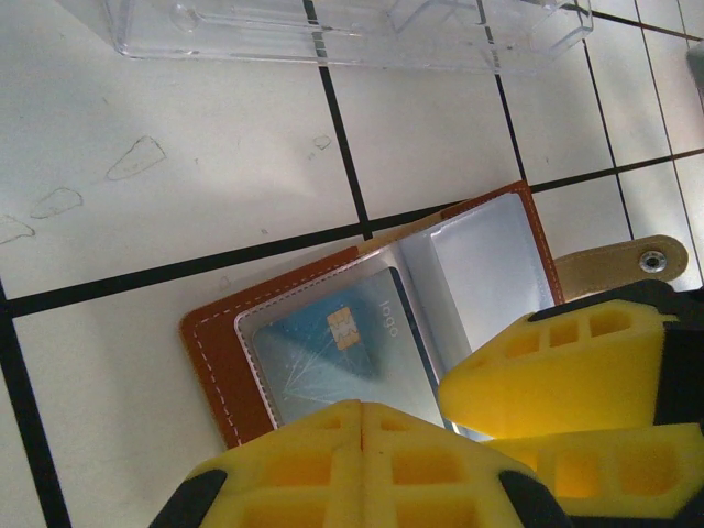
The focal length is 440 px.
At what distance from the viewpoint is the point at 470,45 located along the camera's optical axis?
190mm

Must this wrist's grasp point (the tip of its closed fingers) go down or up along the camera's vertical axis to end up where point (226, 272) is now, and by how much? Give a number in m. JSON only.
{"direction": "up", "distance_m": 0.033}

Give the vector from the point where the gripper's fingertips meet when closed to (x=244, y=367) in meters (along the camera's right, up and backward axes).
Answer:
(-0.028, 0.008, -0.018)

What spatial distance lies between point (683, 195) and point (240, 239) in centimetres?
34.9

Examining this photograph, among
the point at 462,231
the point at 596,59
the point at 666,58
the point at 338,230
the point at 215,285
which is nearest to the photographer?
the point at 215,285

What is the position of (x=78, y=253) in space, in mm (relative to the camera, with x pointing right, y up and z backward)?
(-62, 3, -98)

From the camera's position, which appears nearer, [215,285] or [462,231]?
[215,285]

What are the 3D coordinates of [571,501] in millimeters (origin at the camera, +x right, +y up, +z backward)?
(40, -42, -78)

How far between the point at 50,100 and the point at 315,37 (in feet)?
0.267

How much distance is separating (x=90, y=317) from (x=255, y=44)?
0.090 meters

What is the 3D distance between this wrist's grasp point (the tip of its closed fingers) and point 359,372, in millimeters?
34

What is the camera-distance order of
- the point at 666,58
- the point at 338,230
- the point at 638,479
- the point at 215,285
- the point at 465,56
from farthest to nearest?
the point at 666,58
the point at 465,56
the point at 338,230
the point at 215,285
the point at 638,479

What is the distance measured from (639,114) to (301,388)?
30.6 centimetres

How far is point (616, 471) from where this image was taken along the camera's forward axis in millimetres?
81

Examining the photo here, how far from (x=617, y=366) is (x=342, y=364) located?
72 mm

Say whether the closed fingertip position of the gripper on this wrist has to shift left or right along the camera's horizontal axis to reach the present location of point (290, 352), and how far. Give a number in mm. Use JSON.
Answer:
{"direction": "left", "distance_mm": 17}

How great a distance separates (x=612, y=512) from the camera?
72 millimetres

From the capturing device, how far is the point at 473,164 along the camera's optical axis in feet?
0.601

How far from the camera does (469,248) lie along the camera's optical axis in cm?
16.1

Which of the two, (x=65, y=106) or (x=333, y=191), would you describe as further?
(x=333, y=191)

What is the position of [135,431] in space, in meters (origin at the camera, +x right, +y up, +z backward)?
(-0.050, -0.038, -0.100)

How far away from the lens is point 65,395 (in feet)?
0.306

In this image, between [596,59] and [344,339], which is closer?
[344,339]

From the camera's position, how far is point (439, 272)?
5.95 inches

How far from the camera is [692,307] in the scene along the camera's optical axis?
108mm

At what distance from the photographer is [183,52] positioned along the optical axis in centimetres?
11.7

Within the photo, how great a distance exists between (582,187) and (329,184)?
0.164 meters
